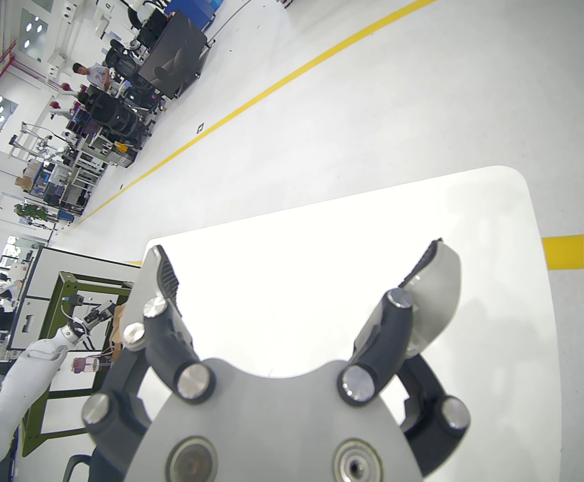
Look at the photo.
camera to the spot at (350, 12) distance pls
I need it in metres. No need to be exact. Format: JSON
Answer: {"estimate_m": 1.50}
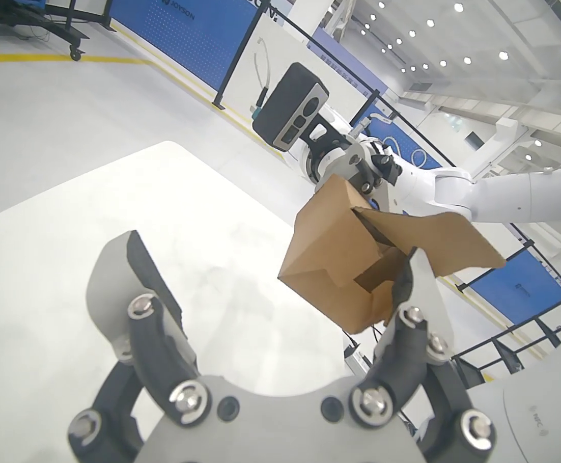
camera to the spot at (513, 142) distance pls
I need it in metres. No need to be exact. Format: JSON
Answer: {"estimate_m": 4.21}
